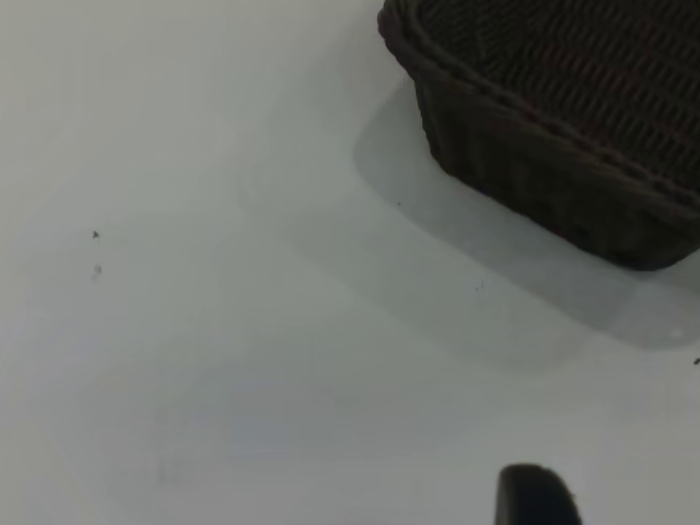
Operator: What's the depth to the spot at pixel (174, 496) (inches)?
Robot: 16.8 inches
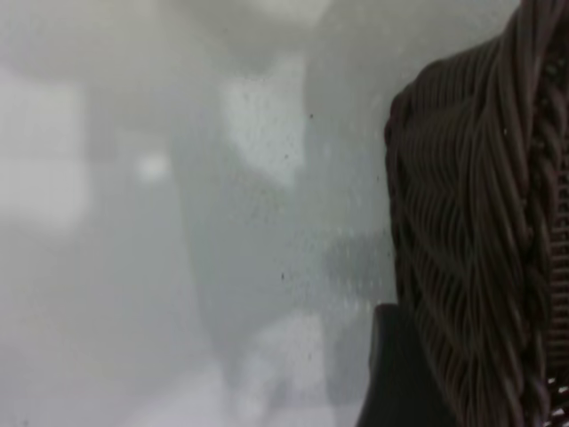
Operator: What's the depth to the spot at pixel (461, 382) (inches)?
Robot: 4.8 inches
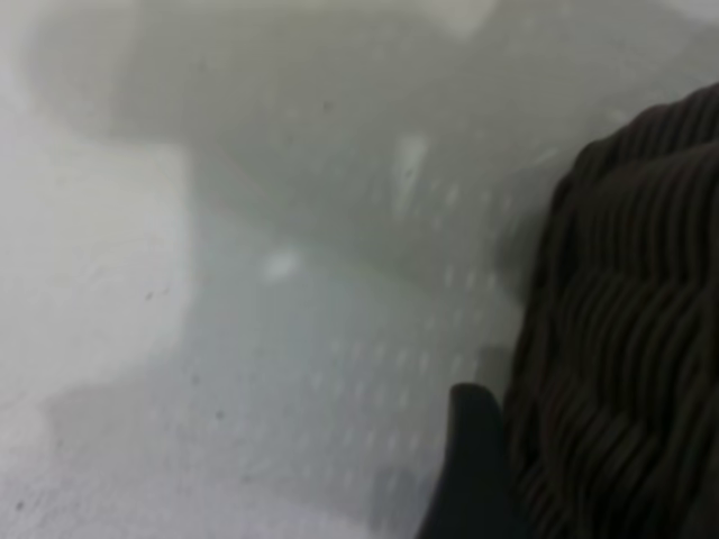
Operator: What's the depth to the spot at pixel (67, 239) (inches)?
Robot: 5.8 inches
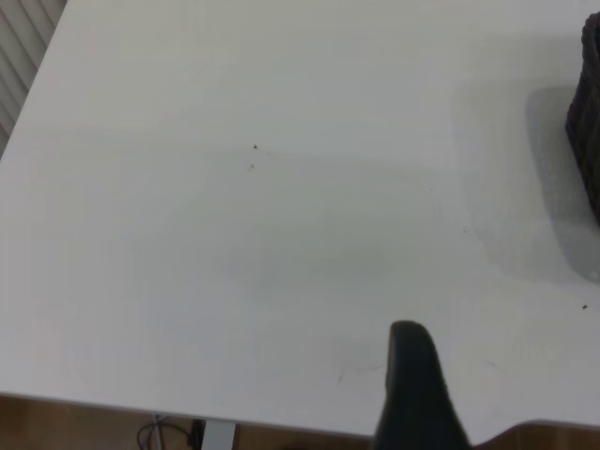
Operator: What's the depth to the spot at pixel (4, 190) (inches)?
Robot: 19.0 inches
